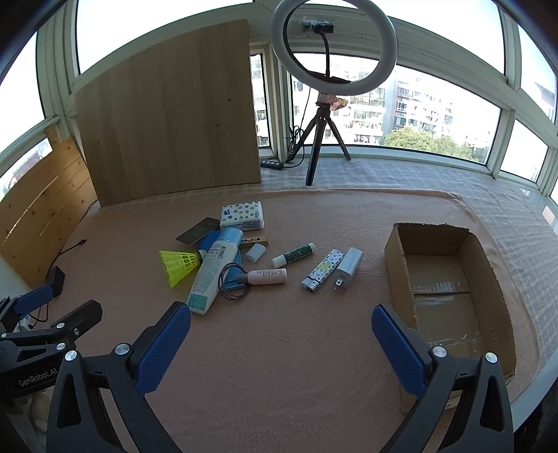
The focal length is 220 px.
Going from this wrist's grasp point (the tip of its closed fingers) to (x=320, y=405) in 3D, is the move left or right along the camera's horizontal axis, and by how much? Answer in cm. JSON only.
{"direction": "right", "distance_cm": 4.5}

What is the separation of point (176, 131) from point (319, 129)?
13.20 inches

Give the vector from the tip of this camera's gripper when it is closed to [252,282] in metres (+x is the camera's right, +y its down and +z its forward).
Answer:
(-0.040, 0.020, 0.171)

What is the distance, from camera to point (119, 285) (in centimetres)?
31.6

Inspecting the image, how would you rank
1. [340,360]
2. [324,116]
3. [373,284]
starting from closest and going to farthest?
[340,360] → [373,284] → [324,116]

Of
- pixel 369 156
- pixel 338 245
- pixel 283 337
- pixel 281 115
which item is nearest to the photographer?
pixel 283 337

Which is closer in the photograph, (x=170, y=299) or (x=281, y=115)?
(x=170, y=299)

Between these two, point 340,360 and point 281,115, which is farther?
point 281,115

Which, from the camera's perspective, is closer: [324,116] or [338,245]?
[338,245]

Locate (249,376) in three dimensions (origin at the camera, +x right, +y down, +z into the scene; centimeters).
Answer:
(-3.7, 16.0, 21.9)

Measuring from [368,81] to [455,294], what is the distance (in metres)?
0.411

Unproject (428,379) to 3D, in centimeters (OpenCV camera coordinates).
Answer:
(5.3, 4.9, 5.1)

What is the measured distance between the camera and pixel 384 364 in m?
0.211

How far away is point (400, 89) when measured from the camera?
45.1cm

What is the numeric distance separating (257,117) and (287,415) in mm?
647

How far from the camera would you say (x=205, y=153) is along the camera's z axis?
1.497 feet

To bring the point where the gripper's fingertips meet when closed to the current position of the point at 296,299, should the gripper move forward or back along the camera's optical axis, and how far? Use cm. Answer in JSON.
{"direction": "forward", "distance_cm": 15.9}

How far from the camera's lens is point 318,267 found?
31.2cm

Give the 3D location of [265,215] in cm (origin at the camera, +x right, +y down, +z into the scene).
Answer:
(-2.8, -5.3, 41.6)

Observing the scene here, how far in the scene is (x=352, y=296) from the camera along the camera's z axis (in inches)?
11.18

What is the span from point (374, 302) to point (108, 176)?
2.385ft

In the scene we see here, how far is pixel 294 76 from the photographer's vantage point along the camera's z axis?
36.7 centimetres

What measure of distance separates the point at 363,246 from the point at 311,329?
0.169 meters

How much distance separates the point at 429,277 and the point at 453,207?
0.884ft

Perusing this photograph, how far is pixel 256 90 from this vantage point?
1.546 feet

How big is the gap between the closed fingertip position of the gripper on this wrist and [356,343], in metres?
0.169

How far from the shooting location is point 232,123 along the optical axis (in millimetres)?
418
